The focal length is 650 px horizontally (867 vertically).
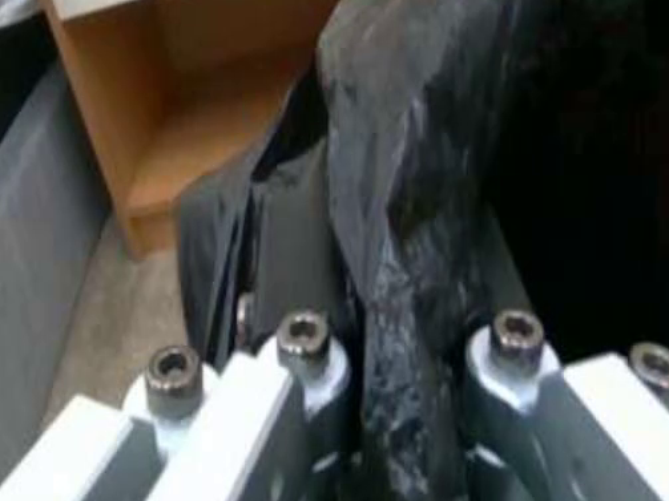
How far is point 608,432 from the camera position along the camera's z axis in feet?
0.247

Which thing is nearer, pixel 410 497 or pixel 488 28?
pixel 410 497

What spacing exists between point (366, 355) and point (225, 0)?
1.004m

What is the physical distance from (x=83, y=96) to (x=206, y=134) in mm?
208

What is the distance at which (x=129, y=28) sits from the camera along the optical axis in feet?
3.011

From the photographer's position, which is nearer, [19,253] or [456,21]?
[456,21]

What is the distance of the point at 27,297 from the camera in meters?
0.720

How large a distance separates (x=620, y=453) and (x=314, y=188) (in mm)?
69

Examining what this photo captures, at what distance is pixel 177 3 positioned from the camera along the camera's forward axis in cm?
102.8

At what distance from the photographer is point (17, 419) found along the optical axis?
67.6 centimetres

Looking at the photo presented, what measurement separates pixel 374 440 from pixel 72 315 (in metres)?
0.800

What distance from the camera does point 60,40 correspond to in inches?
29.28

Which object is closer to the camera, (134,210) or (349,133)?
(349,133)

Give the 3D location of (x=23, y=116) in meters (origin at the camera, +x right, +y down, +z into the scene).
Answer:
(-0.386, -0.125, 0.776)

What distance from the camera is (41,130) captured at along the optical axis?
79.0cm

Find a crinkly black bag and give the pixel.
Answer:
[627, 105]

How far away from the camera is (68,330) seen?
2.659ft

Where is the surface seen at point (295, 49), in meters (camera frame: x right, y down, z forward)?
(-0.065, -0.252, 1.060)
